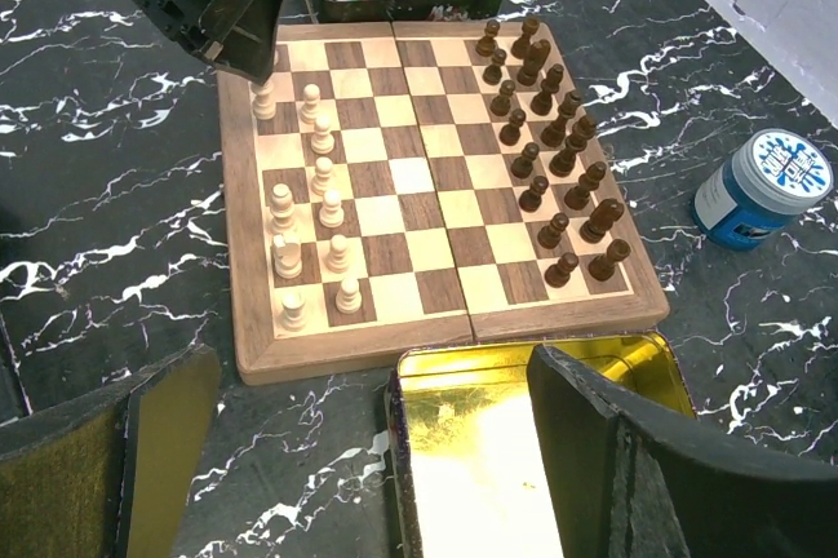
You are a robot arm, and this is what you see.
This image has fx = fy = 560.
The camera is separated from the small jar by 15.2 inches.
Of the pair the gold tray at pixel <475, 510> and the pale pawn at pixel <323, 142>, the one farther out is the pale pawn.
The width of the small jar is 2.4 inches.
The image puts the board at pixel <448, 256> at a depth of 14.7 inches.
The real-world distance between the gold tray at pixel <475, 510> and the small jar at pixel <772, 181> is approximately 12.0 inches.
